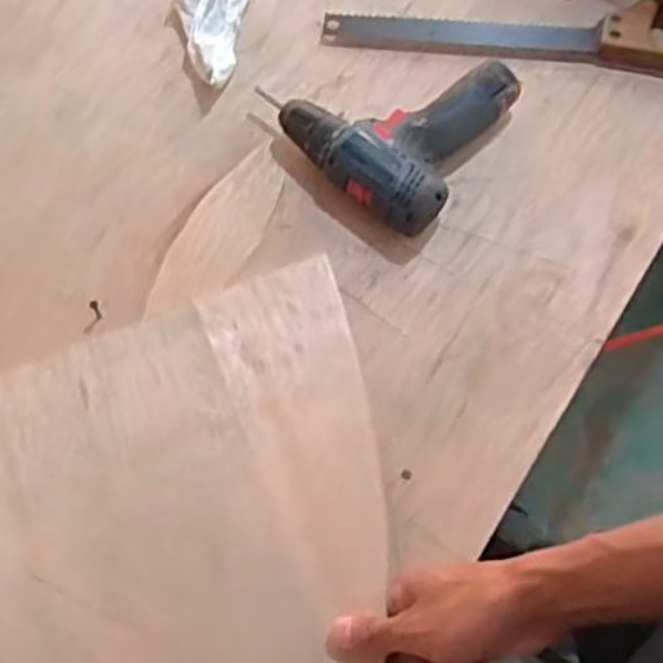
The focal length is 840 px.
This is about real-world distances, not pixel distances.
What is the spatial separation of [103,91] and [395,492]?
1.544ft

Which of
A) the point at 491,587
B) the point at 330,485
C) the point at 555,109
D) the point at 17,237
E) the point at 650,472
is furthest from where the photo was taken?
the point at 650,472

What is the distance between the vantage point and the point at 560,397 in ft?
2.286

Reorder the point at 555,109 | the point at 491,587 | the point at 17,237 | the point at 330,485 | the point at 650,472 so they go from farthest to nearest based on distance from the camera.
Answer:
the point at 650,472 > the point at 555,109 > the point at 17,237 > the point at 330,485 > the point at 491,587

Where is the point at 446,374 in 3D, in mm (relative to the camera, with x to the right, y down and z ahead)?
(90, 32, 695)

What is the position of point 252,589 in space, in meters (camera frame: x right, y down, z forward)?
(-0.056, 0.175, 0.593)

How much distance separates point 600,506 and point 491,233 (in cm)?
85.4

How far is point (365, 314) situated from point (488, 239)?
12.8 cm

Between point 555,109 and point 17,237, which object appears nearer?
point 17,237

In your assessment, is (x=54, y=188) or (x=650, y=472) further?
(x=650, y=472)

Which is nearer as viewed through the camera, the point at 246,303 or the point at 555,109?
the point at 246,303

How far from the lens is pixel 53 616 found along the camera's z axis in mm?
578

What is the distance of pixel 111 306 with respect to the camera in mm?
697

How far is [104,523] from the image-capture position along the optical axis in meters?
0.604

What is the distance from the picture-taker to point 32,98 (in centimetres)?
79.0

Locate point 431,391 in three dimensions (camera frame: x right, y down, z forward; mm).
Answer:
(77, 46, 691)

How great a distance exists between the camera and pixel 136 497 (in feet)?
2.009

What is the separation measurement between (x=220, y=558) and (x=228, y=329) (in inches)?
6.70

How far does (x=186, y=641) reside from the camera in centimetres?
58.1

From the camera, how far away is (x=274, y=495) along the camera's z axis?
0.612m

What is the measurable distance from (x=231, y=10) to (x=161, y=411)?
0.420m

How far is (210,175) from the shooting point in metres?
0.761

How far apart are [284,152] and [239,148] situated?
1.73 inches
